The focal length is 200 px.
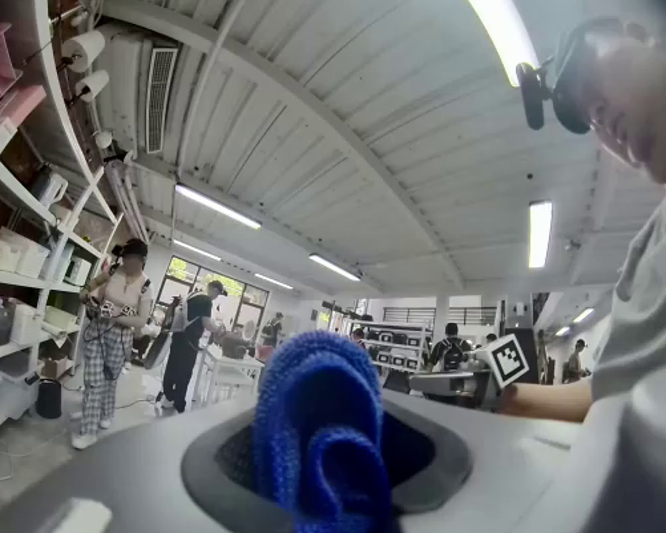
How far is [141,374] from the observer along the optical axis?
1.94 m

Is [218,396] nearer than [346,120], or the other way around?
[346,120]

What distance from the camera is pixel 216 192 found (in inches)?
100.67

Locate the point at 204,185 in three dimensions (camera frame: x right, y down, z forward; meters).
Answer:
(-1.785, -1.196, 2.447)

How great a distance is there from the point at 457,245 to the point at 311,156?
2331mm

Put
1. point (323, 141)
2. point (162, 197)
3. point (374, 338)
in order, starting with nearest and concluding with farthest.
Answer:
point (323, 141)
point (162, 197)
point (374, 338)

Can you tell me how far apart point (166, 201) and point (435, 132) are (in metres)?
4.18

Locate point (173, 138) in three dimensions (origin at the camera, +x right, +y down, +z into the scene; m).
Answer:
(-1.794, -1.555, 1.750)

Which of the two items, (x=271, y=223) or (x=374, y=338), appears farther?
(x=374, y=338)

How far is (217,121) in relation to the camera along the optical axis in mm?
1594

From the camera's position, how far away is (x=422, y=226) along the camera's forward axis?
2.31m

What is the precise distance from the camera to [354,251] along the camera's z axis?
12.116 feet

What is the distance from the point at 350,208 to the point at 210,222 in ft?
9.27

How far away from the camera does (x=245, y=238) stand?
4.00m

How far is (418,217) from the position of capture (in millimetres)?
2244

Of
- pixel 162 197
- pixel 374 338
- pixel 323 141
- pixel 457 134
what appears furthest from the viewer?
pixel 374 338

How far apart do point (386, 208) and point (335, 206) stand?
64.6 centimetres

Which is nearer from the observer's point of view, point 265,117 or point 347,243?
point 265,117

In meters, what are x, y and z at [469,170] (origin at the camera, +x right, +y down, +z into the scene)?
(1.279, -0.923, 1.636)

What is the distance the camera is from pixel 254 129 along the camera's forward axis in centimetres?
169.1

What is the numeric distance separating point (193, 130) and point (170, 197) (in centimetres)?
183.5

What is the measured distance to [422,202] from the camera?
2.20 meters

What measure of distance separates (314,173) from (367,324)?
340.2 centimetres
